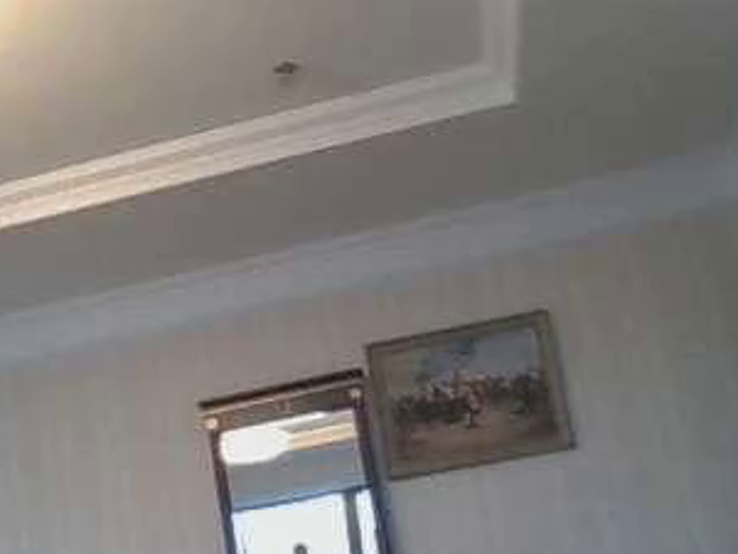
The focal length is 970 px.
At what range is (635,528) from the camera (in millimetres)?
3930

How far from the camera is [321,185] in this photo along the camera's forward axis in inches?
151.63

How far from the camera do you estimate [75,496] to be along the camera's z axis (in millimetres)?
4256

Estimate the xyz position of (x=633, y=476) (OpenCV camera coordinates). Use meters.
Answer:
(1.100, 0.832, 3.994)

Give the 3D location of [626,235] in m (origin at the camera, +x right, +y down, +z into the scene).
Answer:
(1.113, -0.173, 4.298)

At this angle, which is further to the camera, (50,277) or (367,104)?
(50,277)

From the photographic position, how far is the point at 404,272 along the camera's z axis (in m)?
4.370

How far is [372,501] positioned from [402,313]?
2.756 ft

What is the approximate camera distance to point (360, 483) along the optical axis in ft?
13.425

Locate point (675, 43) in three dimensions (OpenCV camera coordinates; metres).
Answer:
(1.005, -0.760, 3.333)

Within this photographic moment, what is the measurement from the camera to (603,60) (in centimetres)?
334.3

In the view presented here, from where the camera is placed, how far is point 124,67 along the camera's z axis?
3022 mm

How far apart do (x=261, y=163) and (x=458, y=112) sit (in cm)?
71.9

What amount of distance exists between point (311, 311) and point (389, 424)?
0.631 metres

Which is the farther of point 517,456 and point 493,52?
point 517,456

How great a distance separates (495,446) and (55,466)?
2.003 meters

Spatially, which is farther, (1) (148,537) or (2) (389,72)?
(1) (148,537)

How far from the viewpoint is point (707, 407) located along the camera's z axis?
4042 mm

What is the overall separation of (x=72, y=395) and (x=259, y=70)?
1.988 metres

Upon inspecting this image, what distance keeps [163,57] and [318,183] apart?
3.142ft

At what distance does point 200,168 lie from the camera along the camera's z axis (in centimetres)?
352.4
